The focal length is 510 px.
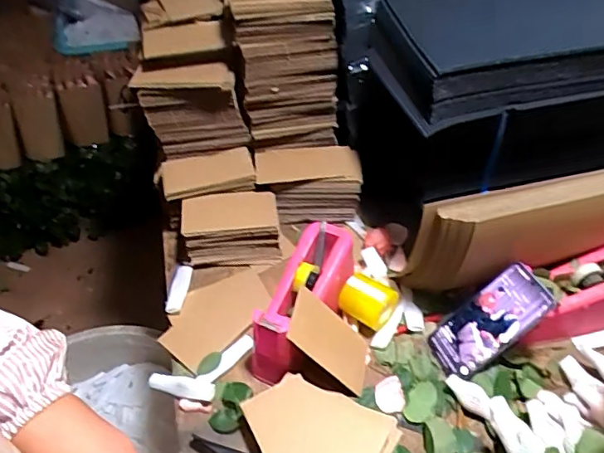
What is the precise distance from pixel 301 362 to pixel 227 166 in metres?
0.355

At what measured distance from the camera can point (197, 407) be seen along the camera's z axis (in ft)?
2.081

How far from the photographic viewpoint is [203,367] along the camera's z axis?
675 mm

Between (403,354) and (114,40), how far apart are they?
2138 millimetres

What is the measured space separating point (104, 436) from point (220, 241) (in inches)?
15.55

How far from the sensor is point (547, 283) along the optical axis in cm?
65.3

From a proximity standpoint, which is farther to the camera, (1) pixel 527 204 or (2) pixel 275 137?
(2) pixel 275 137

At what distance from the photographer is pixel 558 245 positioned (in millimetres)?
643

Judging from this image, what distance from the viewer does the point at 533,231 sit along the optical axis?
2.015 ft

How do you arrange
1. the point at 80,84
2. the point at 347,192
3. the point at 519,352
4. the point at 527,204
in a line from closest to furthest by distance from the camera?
1. the point at 527,204
2. the point at 519,352
3. the point at 347,192
4. the point at 80,84

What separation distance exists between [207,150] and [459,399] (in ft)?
1.735

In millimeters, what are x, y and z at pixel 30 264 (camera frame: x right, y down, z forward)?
(-1074, 149, 2030)

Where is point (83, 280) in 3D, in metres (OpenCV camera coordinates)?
(-0.827, 0.205, 1.941)

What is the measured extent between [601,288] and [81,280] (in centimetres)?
177.0

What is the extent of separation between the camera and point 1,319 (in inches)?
17.52

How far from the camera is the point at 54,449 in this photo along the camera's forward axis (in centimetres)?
39.3

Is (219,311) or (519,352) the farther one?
(219,311)

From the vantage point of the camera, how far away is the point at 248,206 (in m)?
0.827

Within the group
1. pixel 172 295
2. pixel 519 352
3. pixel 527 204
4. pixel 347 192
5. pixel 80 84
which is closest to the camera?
pixel 527 204

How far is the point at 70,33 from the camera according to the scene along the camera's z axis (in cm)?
248.2

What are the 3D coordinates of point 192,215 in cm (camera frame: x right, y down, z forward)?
(-17.7, -1.8, 82.5)

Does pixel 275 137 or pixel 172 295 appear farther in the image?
pixel 275 137

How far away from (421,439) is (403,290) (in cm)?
22.0
